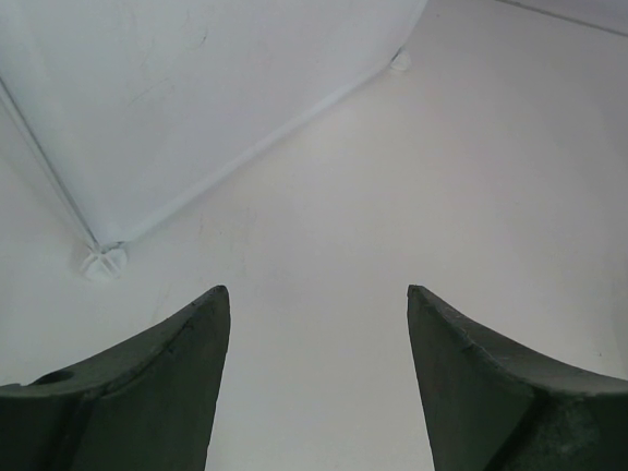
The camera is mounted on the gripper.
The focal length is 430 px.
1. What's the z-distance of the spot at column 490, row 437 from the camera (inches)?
3.0
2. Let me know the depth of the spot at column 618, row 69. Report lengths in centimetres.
64.0
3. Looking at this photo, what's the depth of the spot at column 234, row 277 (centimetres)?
36.7
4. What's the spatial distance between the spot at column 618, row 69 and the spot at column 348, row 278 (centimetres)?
58.3
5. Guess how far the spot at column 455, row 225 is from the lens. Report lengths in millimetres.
443
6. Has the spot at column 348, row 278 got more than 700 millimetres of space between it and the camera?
No.
